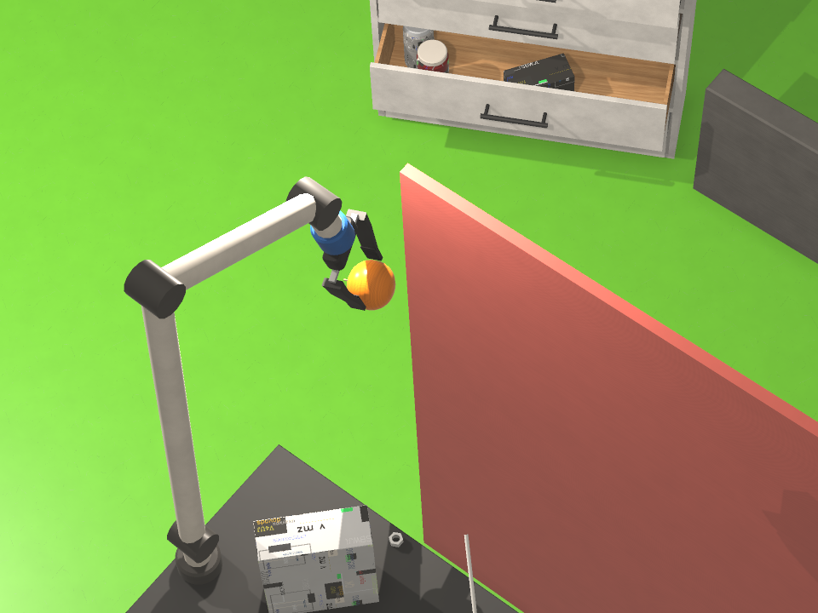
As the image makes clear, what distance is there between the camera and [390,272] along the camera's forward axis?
11.170ft

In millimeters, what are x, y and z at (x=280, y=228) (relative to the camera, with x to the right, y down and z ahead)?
(-171, -104, 3075)

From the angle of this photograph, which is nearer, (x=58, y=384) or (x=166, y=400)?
(x=166, y=400)

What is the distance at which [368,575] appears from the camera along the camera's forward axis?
3385mm

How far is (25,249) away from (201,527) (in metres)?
1.709

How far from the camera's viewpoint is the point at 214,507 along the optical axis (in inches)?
181.63

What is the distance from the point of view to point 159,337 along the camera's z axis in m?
2.941

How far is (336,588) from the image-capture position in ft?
11.187

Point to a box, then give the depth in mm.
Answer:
[317, 560], 3318 mm

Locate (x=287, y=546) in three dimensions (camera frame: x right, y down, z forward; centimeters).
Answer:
(-17.4, 34.3, 330.3)

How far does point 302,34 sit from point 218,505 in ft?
3.902

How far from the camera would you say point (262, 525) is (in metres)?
3.321

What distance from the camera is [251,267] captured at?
490.3cm

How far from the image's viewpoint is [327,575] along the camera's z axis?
3.365 m

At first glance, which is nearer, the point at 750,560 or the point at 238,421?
the point at 750,560

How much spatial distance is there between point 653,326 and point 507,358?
42.8 centimetres

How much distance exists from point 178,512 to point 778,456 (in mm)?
867

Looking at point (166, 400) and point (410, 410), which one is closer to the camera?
point (166, 400)
